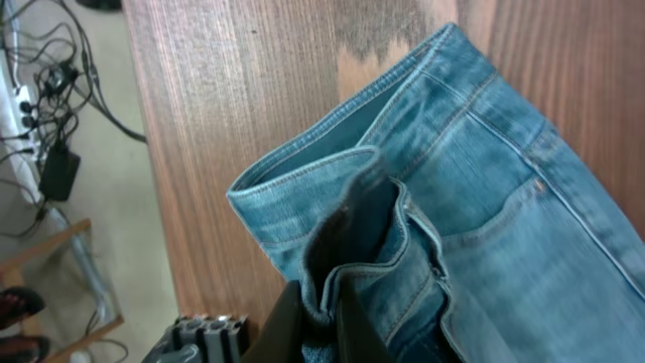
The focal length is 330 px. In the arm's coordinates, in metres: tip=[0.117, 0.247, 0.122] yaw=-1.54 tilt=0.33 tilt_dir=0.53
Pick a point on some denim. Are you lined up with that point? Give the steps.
Denim: at (430, 201)
Spot straight below the gripper: (351, 206)
Gap right in the picture: about 0.049 m
Gap up in the picture: about 0.004 m
Picture right, in the arm's axes = (cos(yaw), sin(yaw)) = (cos(-1.54), sin(-1.54)) = (0.031, -1.000)
Picture up, in the arm's axes = (-sin(yaw), cos(yaw)) = (1.000, 0.031)
Move = gap right * picture right + gap up * picture up = 0.049 * (0.031, -1.000) + 0.004 * (1.000, 0.031) = (0.006, -0.049) m
Goal = tip + move = (0.117, 0.247) + (0.006, -0.049) = (0.123, 0.198) m
Distance to move = sqrt(0.006^2 + (-0.049)^2) = 0.049 m
Lined up (within 0.02 m)? 0.049 >= 0.02, so no
